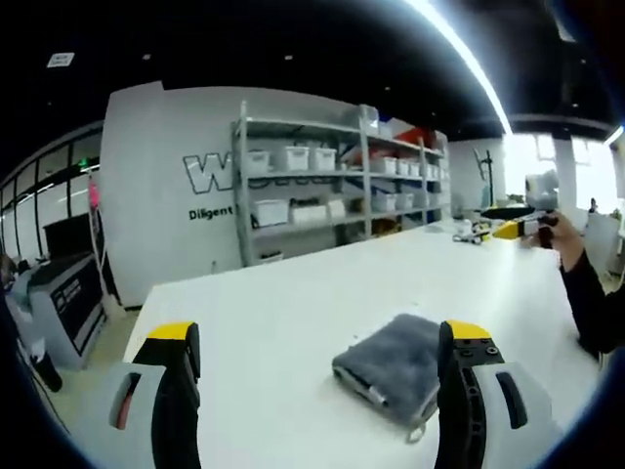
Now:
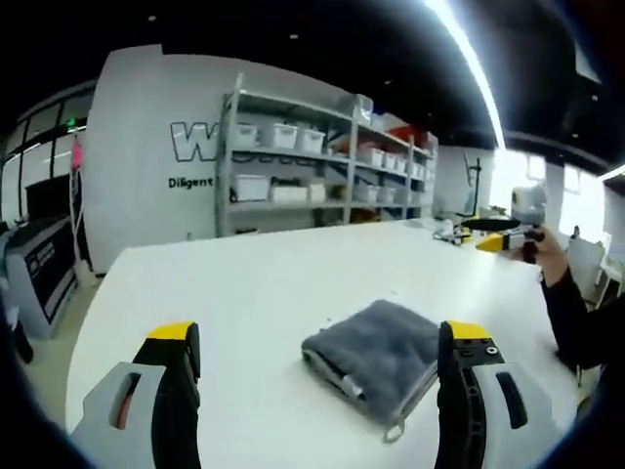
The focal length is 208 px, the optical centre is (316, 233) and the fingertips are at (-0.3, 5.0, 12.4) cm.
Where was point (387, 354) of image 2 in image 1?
[407, 364]
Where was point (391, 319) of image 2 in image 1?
[412, 331]
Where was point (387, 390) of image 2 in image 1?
[407, 396]
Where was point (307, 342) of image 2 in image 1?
[336, 360]
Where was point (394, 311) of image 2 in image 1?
[415, 323]
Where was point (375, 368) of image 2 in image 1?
[396, 378]
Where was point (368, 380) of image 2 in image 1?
[390, 389]
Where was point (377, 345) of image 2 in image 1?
[398, 357]
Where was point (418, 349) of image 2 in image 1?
[435, 357]
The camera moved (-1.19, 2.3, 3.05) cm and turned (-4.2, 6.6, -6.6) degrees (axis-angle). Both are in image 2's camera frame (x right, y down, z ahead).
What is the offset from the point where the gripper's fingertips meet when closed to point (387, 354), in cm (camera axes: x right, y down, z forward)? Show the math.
In image 1: (407, 364)
Lens distortion: too large to triangulate
Estimated depth: about 22.6 cm
Right of the camera: about 9.3 cm
Down from the camera: about 15.6 cm
From the fingertips = (right, down, depth) - fingertips = (9.3, 15.6, 22.6) - (-0.3, 5.0, 12.4) = (9.6, 10.6, 10.2) cm
Would closing now pinch that exact spot? no
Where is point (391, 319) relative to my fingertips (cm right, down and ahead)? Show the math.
In image 1: (412, 331)
Lens distortion: too large to triangulate
Estimated depth: about 29.2 cm
Right of the camera: about 11.8 cm
Down from the camera: about 13.4 cm
From the fingertips = (right, down, depth) - fingertips = (11.8, 13.4, 29.2) - (-0.3, 5.0, 12.4) = (12.1, 8.4, 16.8) cm
Would closing now pinch that exact spot? no
